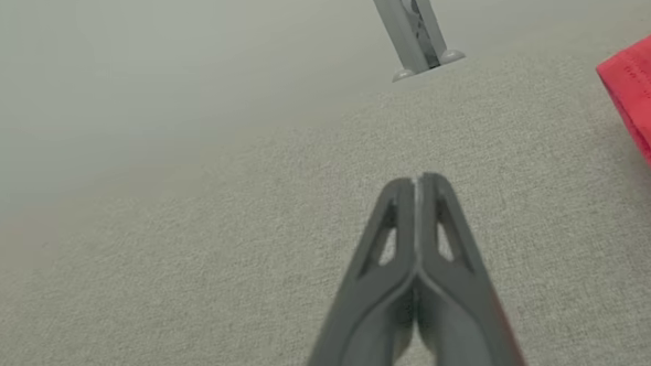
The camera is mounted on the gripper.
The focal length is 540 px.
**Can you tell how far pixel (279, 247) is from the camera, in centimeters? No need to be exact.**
around 37 cm

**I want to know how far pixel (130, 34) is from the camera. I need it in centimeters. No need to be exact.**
around 82 cm

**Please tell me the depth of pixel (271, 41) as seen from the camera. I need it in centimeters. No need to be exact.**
around 80 cm

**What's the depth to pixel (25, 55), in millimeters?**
around 865 mm

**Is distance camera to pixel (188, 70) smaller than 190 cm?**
yes

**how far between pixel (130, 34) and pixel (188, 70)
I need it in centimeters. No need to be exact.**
around 9 cm

